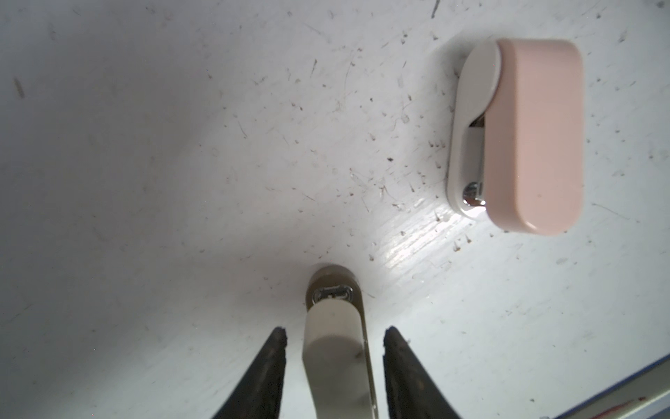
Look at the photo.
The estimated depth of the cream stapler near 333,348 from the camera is 79mm.
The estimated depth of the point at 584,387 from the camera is 128mm.
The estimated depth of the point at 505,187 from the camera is 77mm.
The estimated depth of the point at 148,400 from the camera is 131mm.
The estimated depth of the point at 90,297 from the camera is 122mm.
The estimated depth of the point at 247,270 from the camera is 119mm.
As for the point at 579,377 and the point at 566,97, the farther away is the point at 579,377.
